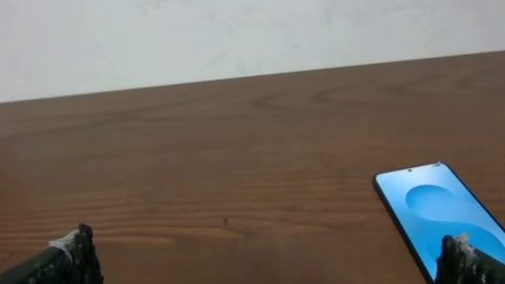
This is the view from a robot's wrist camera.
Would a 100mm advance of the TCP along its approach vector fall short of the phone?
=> yes
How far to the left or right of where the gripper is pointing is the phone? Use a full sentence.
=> Relative to the jaws, the side-to-side position of the phone is 138mm right.
